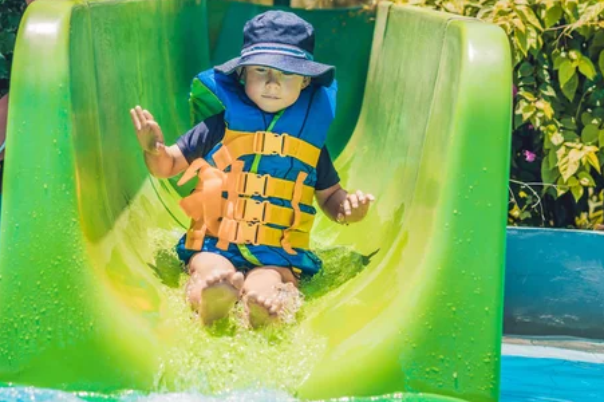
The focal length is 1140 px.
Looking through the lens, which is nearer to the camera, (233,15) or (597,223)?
(597,223)

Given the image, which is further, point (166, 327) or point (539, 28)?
point (539, 28)

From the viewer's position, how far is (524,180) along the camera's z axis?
472 cm

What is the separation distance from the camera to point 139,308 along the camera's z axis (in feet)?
9.92

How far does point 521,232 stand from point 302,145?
120 centimetres

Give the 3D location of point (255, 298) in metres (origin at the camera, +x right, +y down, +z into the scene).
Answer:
(-0.12, 0.25, 3.00)

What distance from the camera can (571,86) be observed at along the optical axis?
181 inches

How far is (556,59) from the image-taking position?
4.60m

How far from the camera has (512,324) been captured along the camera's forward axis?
14.2 ft

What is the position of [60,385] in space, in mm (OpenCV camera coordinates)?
(-599, 458, 2846)

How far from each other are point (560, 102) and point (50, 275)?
8.26 ft

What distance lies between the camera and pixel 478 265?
9.54 feet

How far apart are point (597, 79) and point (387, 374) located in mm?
2246

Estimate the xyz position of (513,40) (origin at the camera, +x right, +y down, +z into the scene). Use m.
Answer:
(0.84, -0.64, 4.55)

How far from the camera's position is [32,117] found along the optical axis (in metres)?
2.95

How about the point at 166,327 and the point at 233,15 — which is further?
the point at 233,15

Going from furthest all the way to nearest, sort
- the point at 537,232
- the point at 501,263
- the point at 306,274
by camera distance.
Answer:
the point at 537,232, the point at 306,274, the point at 501,263

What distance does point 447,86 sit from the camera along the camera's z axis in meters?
3.23

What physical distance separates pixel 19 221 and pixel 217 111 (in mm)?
947

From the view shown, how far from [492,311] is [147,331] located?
877mm

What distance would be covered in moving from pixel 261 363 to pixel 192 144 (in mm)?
880

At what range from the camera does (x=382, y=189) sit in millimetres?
4065

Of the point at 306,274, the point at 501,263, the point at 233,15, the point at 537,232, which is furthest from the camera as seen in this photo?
the point at 233,15
